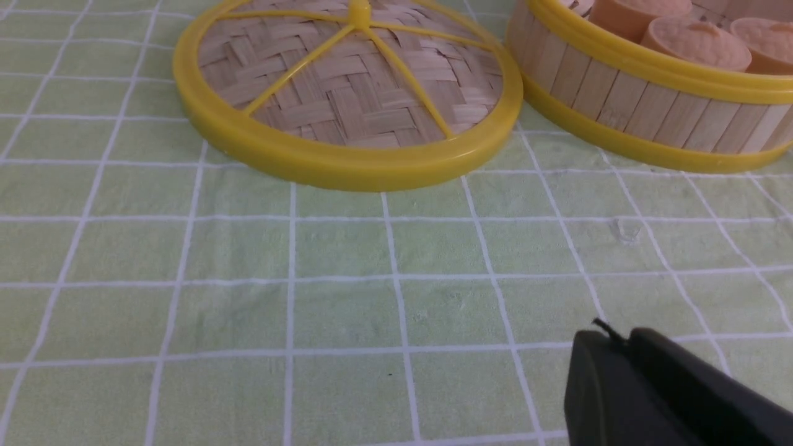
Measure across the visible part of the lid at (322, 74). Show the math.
Physical span ≈ 19.0 cm
Edges: (202, 74), (502, 74)
Span in the image = 502 - 202 = 300 px
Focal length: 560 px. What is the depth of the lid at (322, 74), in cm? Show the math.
Depth = focal length · physical span / span in the image = 560 · 19.0 / 300 = 35.5 cm
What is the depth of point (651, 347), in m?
0.10
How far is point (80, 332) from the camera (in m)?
0.23
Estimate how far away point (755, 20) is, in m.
0.36
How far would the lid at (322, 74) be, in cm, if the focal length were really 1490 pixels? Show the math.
Depth = focal length · physical span / span in the image = 1490 · 19.0 / 300 = 94.4 cm
